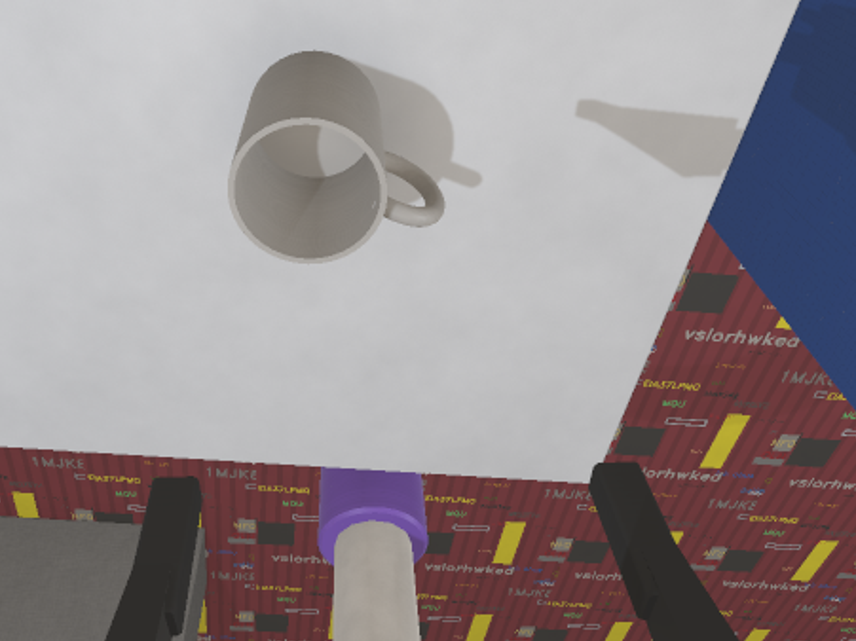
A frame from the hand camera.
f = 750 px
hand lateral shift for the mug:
Left: 0.6 inches.
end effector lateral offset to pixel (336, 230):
Left: 0.2 inches.
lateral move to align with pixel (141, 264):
Left: 5.0 inches.
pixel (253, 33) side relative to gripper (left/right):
Left.
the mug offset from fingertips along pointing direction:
12.3 inches.
